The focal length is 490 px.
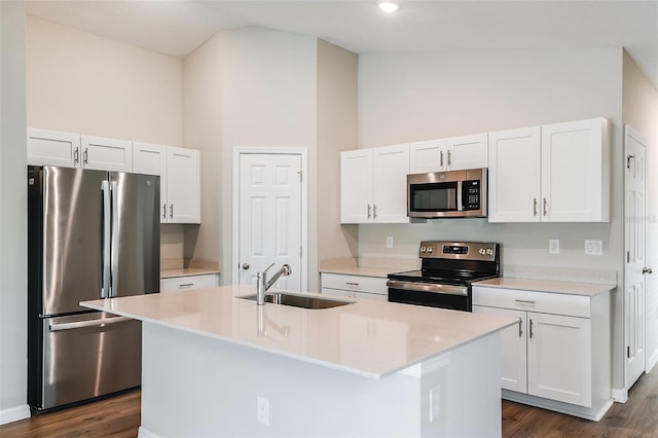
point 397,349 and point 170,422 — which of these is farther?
point 170,422

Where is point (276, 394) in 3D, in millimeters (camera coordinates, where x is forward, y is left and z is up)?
(2227, 242, -802)

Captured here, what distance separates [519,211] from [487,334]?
1998mm

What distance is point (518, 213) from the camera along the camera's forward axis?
3768mm

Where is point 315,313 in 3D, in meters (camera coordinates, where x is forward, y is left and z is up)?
(2.40, 0.07, -0.46)

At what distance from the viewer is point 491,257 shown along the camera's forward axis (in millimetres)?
4102

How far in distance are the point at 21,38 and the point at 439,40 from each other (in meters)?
3.21

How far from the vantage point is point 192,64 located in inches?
202

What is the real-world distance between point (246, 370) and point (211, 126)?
303cm

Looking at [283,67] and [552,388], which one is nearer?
[552,388]

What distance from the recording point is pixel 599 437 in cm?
303

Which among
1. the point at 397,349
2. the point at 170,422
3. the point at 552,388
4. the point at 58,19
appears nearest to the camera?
the point at 397,349

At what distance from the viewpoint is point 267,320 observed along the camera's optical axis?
88.4 inches

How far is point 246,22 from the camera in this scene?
4488mm

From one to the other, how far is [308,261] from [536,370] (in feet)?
7.24

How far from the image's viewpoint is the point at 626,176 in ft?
12.0

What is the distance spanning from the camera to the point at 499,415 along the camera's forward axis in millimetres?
2248

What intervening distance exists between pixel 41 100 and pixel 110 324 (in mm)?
2088

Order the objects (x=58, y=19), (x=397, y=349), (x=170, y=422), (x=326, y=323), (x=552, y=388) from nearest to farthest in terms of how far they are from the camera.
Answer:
(x=397, y=349) < (x=326, y=323) < (x=170, y=422) < (x=552, y=388) < (x=58, y=19)

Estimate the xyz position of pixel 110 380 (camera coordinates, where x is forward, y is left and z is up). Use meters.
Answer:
(3.77, 1.69, -1.25)

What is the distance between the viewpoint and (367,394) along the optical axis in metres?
1.87

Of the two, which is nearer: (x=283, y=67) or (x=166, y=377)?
(x=166, y=377)

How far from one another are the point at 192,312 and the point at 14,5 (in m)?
2.61
